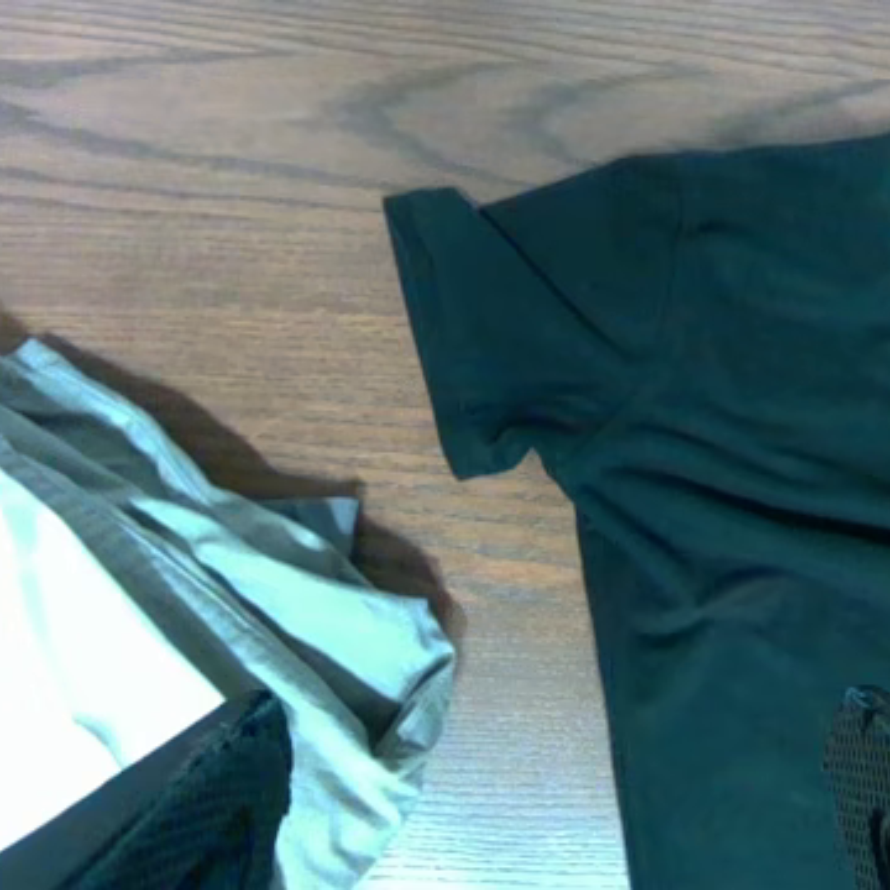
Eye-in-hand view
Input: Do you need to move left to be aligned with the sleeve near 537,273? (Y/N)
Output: Y
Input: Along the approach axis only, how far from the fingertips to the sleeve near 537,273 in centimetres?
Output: roughly 34.0 centimeters
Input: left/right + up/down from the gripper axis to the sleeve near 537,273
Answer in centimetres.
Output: left: 1.3 centimeters and down: 3.0 centimeters
